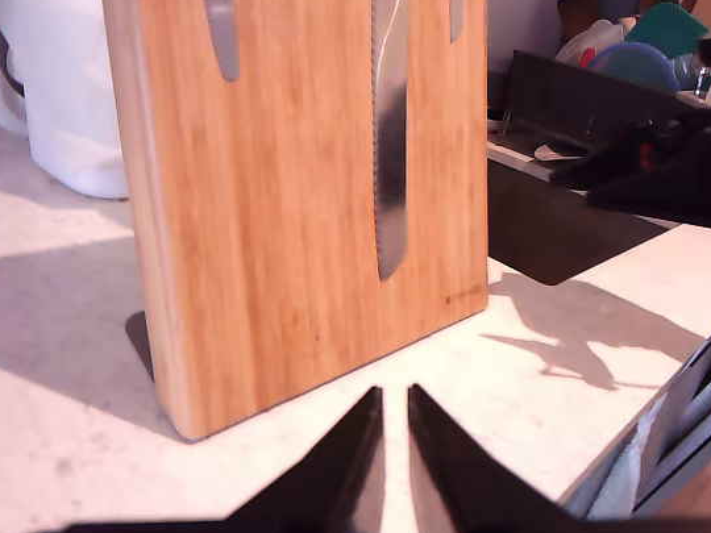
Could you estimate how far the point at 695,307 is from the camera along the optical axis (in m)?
0.575

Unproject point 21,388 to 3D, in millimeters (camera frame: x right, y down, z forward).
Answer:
(-171, 63, 315)

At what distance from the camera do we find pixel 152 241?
27.7 cm

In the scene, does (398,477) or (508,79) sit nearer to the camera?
(398,477)

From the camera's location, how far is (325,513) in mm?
80

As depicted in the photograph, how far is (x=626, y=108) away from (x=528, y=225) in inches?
13.65

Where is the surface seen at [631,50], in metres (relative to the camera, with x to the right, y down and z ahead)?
(0.430, -0.337, 0.923)

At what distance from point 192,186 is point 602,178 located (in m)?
0.326

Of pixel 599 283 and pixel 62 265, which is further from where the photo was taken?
pixel 599 283

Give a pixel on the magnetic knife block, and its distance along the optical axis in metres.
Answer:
[299, 190], 0.331 metres

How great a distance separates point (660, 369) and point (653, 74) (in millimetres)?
629

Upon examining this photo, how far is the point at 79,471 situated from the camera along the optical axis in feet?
0.898

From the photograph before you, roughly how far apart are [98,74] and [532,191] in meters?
0.597

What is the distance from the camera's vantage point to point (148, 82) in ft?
0.846

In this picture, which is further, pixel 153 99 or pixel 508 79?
pixel 508 79

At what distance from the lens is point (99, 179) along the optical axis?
51.2cm

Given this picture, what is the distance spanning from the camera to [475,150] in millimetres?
443

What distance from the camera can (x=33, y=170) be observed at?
567 millimetres
